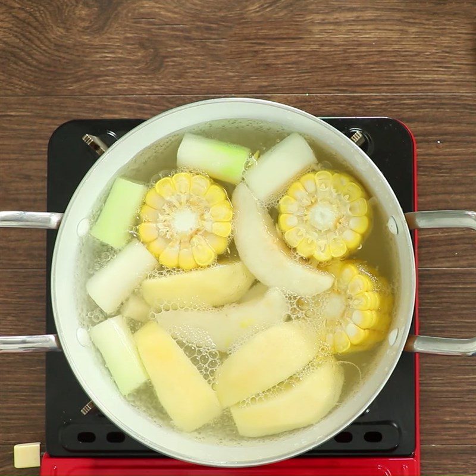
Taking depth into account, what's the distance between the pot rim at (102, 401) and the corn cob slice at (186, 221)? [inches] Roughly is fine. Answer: 5 inches
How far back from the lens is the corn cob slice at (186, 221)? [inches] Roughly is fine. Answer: 22 inches
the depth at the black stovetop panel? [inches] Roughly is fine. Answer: 22 inches
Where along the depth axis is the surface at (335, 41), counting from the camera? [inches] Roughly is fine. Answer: 24 inches
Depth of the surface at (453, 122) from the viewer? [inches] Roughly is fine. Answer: 24 inches
